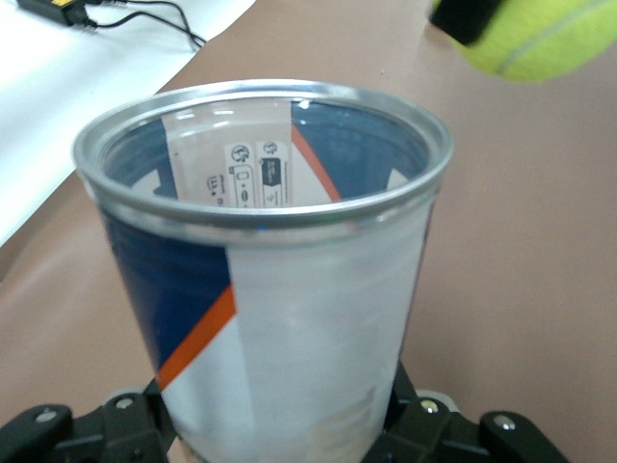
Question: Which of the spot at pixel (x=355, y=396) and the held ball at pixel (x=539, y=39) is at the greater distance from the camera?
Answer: the held ball at pixel (x=539, y=39)

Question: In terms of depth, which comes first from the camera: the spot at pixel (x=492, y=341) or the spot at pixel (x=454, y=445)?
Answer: the spot at pixel (x=454, y=445)

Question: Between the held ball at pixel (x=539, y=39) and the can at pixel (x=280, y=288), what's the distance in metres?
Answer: 0.182 meters

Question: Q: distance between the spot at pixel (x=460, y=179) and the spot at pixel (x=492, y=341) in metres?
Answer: 0.210 meters

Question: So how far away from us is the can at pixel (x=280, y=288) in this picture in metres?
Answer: 0.082 meters

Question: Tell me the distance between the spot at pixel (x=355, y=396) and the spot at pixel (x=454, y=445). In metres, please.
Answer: 0.029 meters

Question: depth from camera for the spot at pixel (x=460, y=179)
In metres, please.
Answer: 0.476 meters

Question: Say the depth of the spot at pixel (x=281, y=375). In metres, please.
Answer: 0.095 meters

